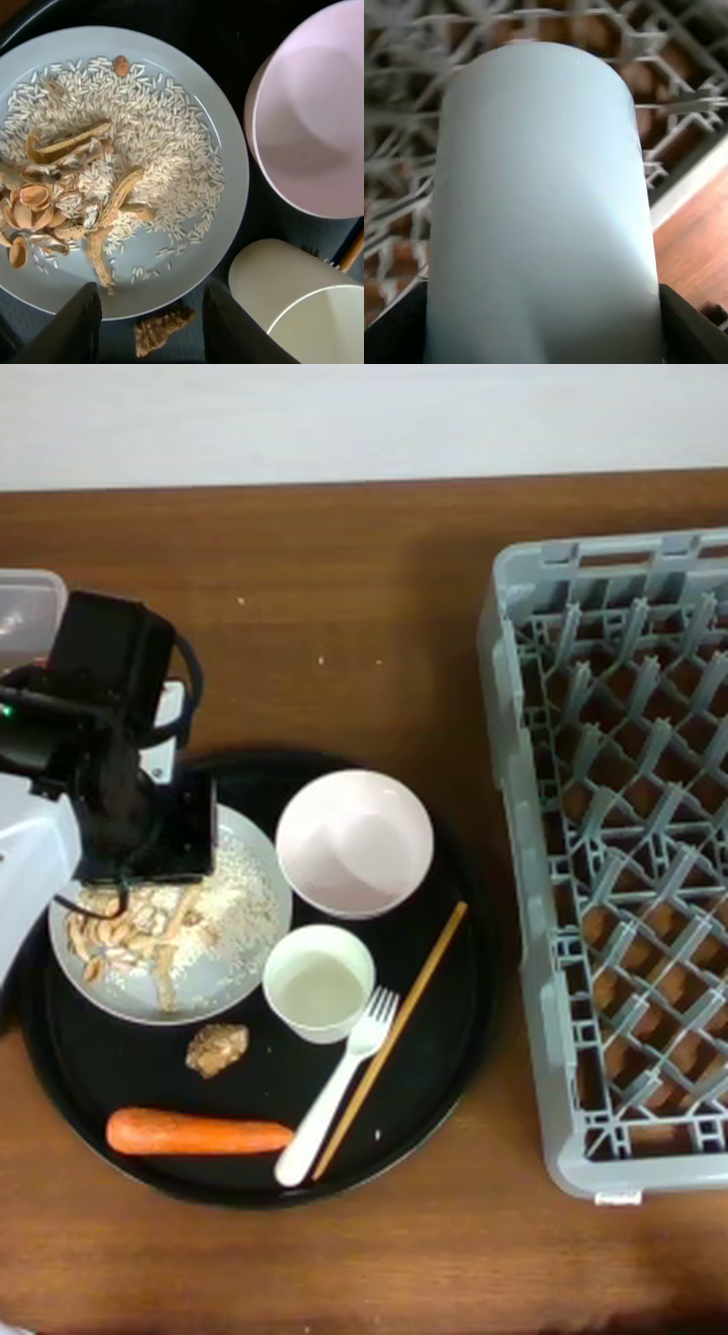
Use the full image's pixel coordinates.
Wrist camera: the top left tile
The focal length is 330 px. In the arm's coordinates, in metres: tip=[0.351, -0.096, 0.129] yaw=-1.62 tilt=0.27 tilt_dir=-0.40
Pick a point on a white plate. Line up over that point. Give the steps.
White plate: at (179, 275)
Going straight down, the gripper lands at: (136, 198)
Gap right in the picture ≈ 0.031 m
Gap up in the picture ≈ -0.062 m
Picture right, in the arm's axes = (cos(yaw), sin(yaw)) = (cos(-1.62), sin(-1.62)) = (-0.049, -0.999)
Picture up, in the arm's axes = (-sin(yaw), cos(yaw)) = (0.999, -0.049)
Move = gap right · picture right + gap up · picture up = 0.031 · (-0.049, -0.999) + (-0.062) · (0.999, -0.049) = (-0.063, -0.028) m
New position = tip + move = (0.351, -0.096) + (-0.063, -0.028) = (0.288, -0.124) m
Length of the move = √((-0.063)² + (-0.028)²) = 0.069 m
Lined up before the move (within 0.02 m)? 0.069 ≥ 0.02, so no
